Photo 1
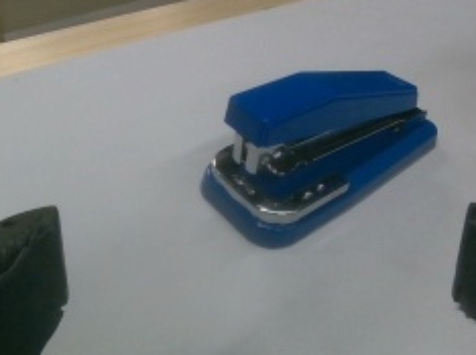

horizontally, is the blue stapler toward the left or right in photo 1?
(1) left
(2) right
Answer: 2
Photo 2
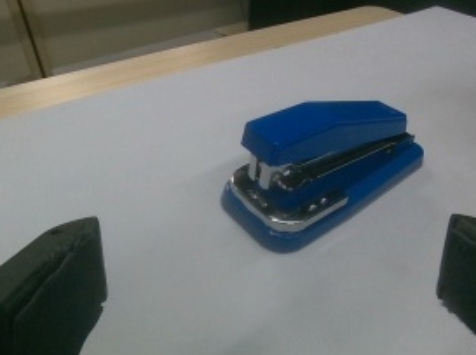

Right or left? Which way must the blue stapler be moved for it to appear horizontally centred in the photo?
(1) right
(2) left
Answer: 2
